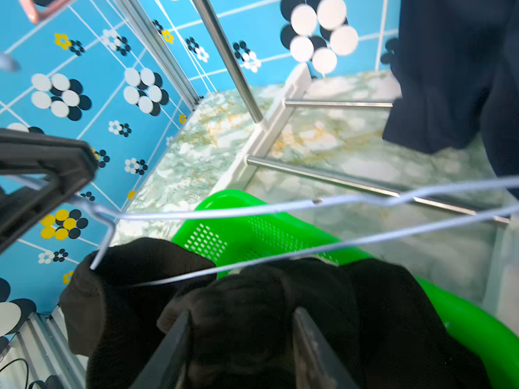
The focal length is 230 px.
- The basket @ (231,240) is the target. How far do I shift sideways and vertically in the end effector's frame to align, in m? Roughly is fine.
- Left 0.01 meters and down 0.16 meters.
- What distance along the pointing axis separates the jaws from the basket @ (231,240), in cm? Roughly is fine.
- Around 26 centimeters.
